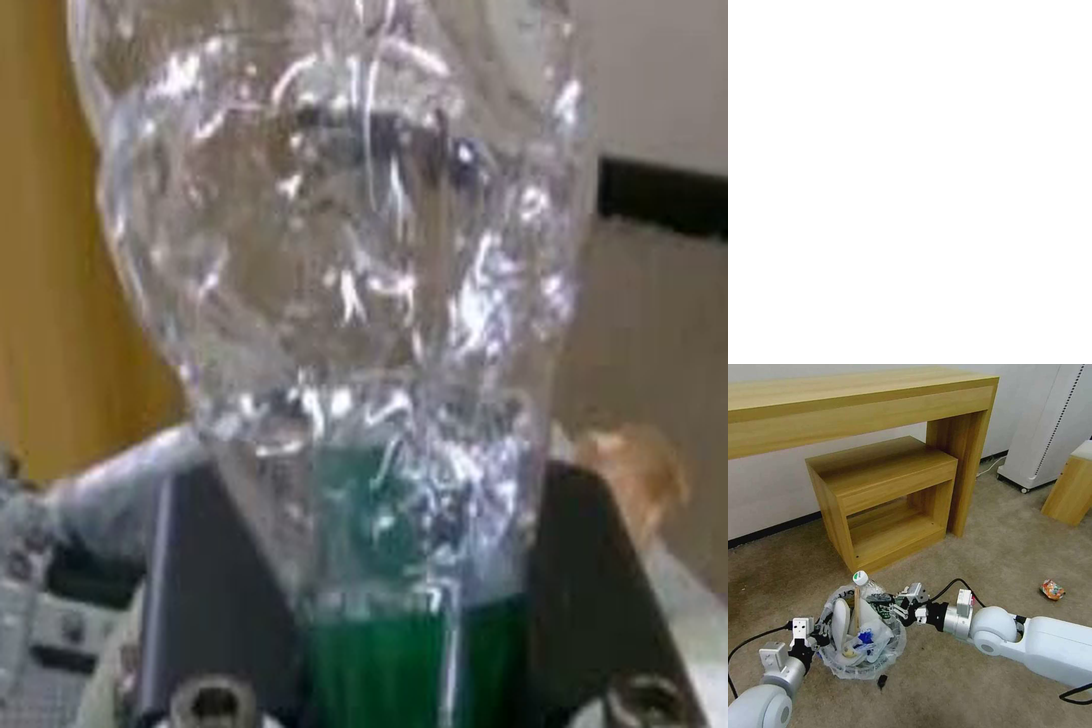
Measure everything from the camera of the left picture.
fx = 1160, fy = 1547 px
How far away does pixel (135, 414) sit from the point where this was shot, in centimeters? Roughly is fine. The camera is 94 centimeters from pixel (135, 414).
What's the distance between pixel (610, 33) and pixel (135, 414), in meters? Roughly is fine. About 0.57 meters.
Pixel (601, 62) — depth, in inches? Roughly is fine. Close to 48 inches.
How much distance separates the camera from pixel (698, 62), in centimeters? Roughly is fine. I'd say 116 centimeters.
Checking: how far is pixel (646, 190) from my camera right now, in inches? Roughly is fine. 48 inches, roughly.
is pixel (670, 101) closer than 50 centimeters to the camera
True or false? false
